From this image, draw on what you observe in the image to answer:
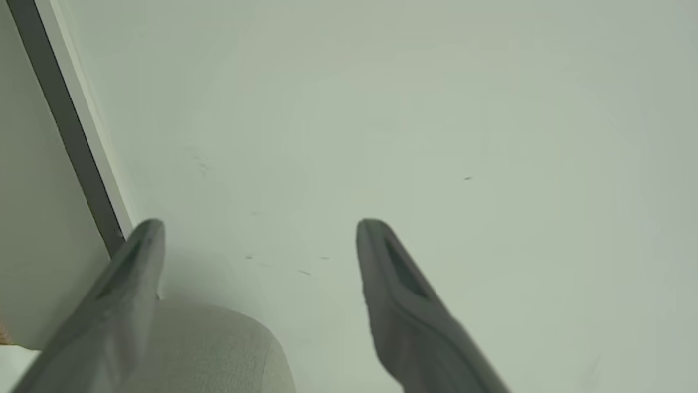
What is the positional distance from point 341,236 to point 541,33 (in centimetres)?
36.6

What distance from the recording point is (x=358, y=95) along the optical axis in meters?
0.64

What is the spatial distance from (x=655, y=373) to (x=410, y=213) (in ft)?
1.78

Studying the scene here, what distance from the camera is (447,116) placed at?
0.66 m

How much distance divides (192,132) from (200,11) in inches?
6.32

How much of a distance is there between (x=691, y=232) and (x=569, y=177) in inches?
8.08

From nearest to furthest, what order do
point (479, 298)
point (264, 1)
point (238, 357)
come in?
point (264, 1), point (238, 357), point (479, 298)

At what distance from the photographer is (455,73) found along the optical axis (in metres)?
0.63

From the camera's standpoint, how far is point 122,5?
556mm

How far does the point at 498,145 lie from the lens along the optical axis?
67.9cm

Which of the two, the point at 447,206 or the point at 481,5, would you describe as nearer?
the point at 481,5

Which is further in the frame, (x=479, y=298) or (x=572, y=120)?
(x=479, y=298)

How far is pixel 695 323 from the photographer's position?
2.750 ft

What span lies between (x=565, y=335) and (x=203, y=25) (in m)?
0.74

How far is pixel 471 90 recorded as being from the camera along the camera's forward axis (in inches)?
25.19

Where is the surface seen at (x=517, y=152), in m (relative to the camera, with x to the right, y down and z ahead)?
(0.219, -0.056, 0.687)

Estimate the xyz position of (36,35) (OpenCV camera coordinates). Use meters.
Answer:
(-0.396, -0.210, 0.561)

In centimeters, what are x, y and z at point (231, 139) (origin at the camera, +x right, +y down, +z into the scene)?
(-16.1, -7.9, 65.6)

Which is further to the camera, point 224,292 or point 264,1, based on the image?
point 224,292

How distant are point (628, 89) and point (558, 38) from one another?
0.11 meters

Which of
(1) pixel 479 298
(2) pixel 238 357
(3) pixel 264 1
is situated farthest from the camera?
(1) pixel 479 298

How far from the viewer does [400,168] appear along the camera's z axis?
69.3cm

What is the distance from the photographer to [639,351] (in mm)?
873
